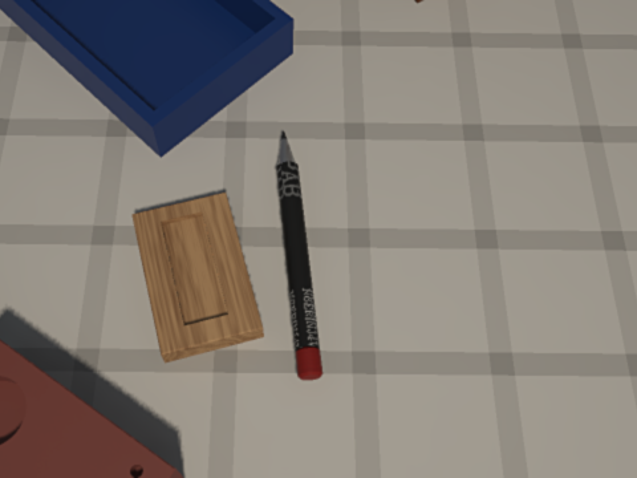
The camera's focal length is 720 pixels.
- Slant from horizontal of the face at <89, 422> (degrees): 0
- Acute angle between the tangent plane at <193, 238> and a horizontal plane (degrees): 0
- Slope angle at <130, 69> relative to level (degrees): 0
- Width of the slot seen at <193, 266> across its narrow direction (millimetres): 17
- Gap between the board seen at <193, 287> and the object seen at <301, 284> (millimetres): 11
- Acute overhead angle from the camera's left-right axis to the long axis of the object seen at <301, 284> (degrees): 83
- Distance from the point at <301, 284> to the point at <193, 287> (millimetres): 42
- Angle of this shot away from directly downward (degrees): 26
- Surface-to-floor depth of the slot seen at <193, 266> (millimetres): 4
